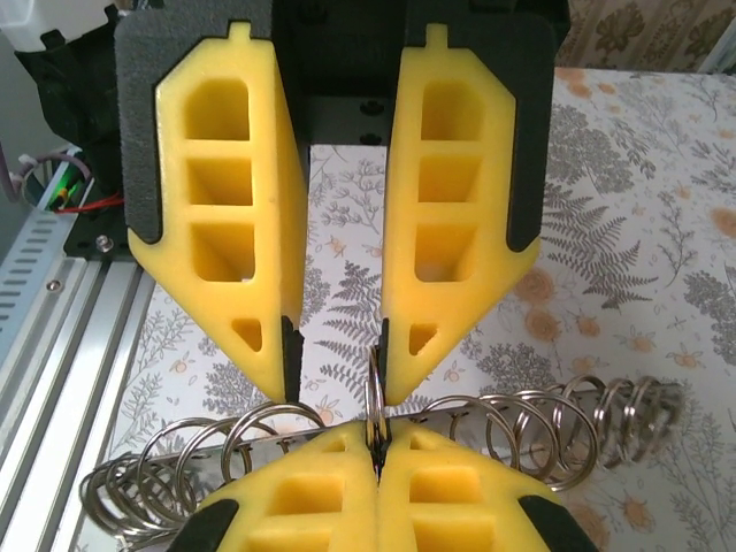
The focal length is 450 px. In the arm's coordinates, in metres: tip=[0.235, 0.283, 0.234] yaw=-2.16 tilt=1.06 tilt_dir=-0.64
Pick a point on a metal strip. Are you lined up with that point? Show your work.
Metal strip: pixel (31, 528)
Spot straight below the gripper: (343, 543)
Offset right in the image ≈ -0.189 m
Offset up in the image ≈ 0.009 m
Image right, in the arm's axes = (cos(yaw), sin(yaw)) = (cos(-2.16), sin(-2.16)) = (-0.556, -0.831)
Image up, in the arm's axes = (-sin(yaw), cos(yaw)) = (0.831, -0.556)
Move = offset right * image right + offset up * image up = -0.189 * (-0.556, -0.831) + 0.009 * (0.831, -0.556) = (0.113, 0.152) m
Goal = tip + move = (0.235, 0.283) + (0.113, 0.152) = (0.348, 0.435) m
Distance to move = sqrt(0.113^2 + 0.152^2) = 0.189 m
Lined up (within 0.02 m)? 0.189 >= 0.02, so no
